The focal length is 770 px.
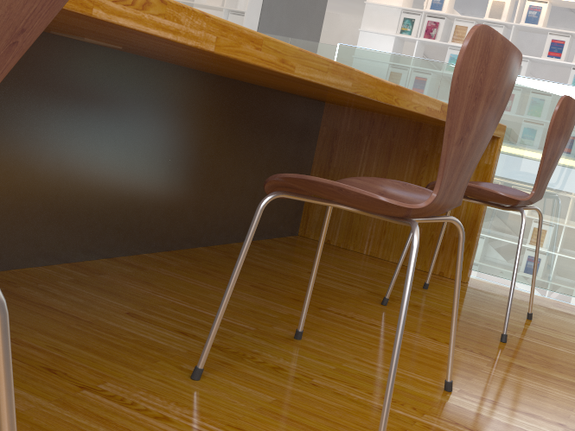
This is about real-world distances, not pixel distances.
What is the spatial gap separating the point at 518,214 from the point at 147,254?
1433 millimetres

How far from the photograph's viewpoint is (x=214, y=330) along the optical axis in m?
1.37

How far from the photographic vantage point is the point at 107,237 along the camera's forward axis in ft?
6.95

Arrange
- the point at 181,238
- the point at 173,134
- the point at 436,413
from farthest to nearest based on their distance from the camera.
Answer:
the point at 181,238 > the point at 173,134 > the point at 436,413

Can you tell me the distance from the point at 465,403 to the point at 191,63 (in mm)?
963

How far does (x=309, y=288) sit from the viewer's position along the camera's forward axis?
169 cm

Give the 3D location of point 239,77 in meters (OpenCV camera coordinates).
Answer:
(-0.13, -0.38, 2.11)

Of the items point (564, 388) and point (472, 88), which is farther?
point (564, 388)

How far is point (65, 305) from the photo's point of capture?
166cm

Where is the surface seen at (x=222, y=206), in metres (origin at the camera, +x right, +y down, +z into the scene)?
(-0.22, -0.03, 2.60)

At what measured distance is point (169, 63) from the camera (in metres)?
2.17

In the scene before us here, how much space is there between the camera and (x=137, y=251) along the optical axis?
2.25m

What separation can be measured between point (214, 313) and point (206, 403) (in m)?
0.54

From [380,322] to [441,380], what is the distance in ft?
1.33

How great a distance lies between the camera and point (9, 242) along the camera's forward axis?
1.82m

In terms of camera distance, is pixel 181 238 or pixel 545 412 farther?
pixel 181 238

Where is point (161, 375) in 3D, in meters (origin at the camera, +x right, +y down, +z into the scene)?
(-0.22, 0.28, 1.37)

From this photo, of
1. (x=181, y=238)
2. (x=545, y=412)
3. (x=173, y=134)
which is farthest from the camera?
(x=181, y=238)

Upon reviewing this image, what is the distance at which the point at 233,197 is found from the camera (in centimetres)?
265

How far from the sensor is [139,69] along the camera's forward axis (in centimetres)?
207

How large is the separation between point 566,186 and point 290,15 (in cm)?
883

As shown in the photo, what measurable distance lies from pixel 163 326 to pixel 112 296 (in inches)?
8.3

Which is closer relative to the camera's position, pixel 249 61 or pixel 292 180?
pixel 249 61
